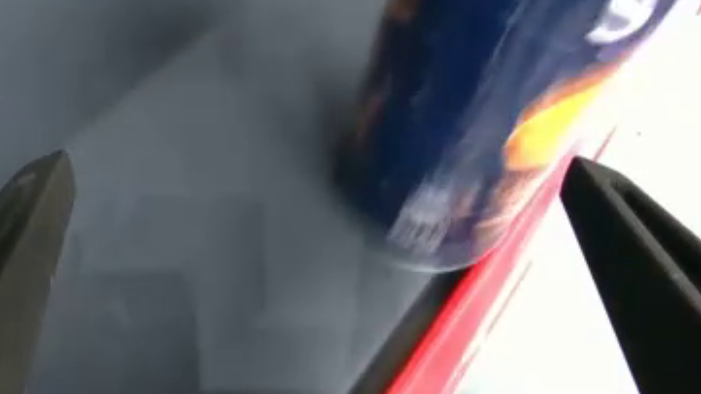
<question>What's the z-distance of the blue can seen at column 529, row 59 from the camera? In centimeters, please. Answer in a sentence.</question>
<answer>Its depth is about 14.3 cm.</answer>
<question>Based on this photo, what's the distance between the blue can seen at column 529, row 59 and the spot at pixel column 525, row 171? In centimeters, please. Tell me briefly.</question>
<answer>Roughly 4.0 cm in a straight line.</answer>
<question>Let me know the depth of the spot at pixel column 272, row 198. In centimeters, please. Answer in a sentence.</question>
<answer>Its depth is about 23.1 cm.</answer>
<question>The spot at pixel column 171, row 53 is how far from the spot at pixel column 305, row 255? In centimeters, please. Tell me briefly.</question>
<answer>Roughly 10.7 cm in a straight line.</answer>
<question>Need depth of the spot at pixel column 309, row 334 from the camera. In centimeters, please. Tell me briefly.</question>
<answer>Roughly 20.6 cm.</answer>
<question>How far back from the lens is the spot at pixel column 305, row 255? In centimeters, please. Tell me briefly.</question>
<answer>Looks like 22.1 cm.</answer>
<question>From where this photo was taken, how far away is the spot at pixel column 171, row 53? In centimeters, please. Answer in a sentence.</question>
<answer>The depth is 26.0 cm.</answer>
